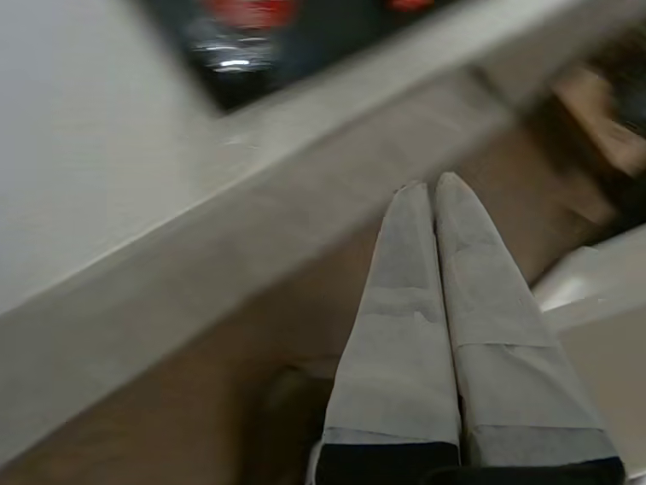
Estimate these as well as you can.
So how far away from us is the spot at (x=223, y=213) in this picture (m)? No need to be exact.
0.45 m
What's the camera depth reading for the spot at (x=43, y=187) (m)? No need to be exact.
0.40 m
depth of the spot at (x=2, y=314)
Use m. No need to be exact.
0.37 m
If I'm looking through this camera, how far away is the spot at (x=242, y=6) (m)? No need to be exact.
0.37 m
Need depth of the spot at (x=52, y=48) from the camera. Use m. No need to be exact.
0.43 m
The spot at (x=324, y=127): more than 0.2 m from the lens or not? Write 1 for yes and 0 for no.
1
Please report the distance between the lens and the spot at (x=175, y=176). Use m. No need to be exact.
0.42 m
